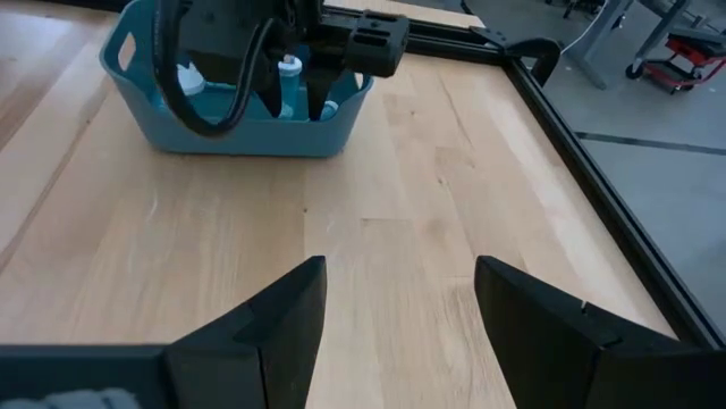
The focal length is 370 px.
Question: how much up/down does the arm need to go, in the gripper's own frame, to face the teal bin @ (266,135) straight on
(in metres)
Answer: It's 0.003 m up.

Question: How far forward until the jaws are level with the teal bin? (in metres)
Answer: That'd be 0.212 m.

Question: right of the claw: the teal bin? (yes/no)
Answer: No.

